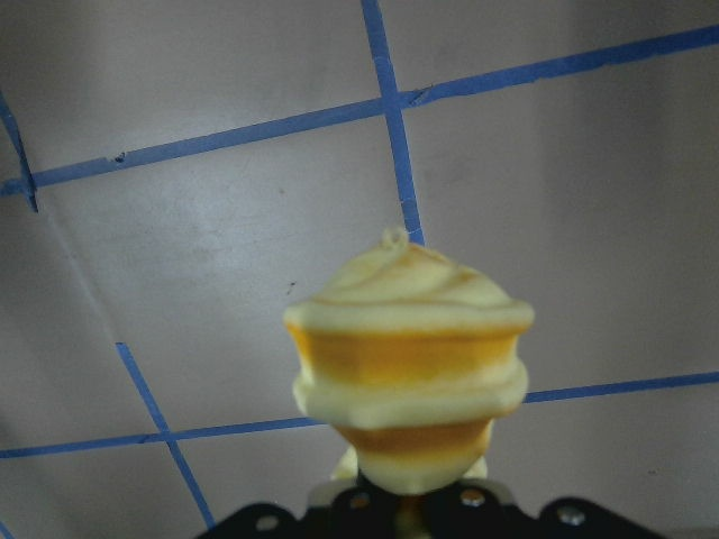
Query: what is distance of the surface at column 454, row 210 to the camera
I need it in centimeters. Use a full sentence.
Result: From where the picture was taken, the surface at column 454, row 210 is about 34.2 cm away.
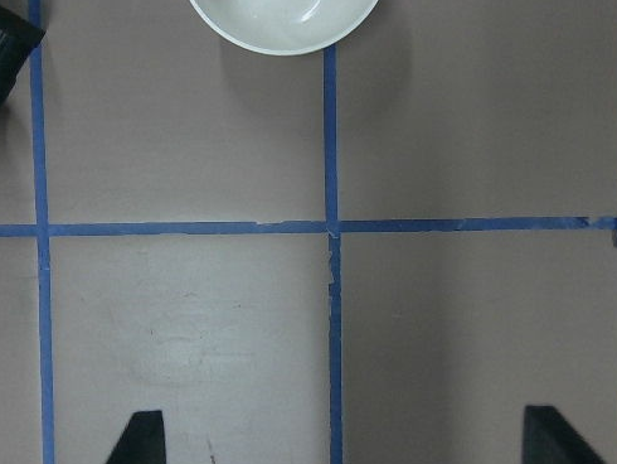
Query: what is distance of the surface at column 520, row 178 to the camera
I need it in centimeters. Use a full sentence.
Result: From where the picture was taken, the surface at column 520, row 178 is about 47.6 cm away.
